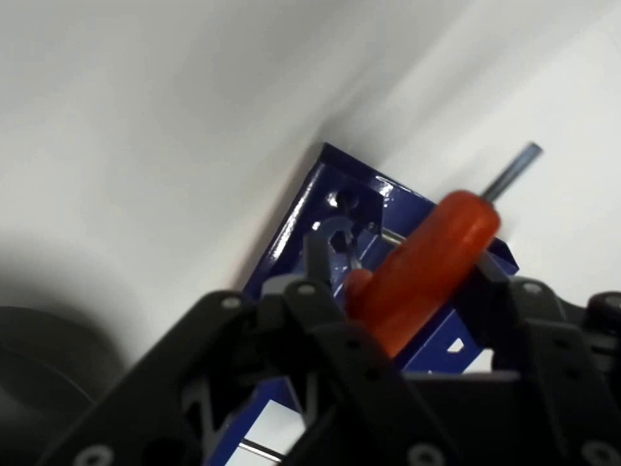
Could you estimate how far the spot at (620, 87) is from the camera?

251 millimetres.

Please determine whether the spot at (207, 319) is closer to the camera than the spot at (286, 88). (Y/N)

Y.

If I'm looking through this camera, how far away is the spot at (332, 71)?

269 millimetres.

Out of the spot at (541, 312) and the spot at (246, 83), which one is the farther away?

The spot at (246, 83).

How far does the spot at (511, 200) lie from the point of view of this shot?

286 millimetres.

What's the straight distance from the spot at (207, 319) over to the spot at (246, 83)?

202 millimetres.

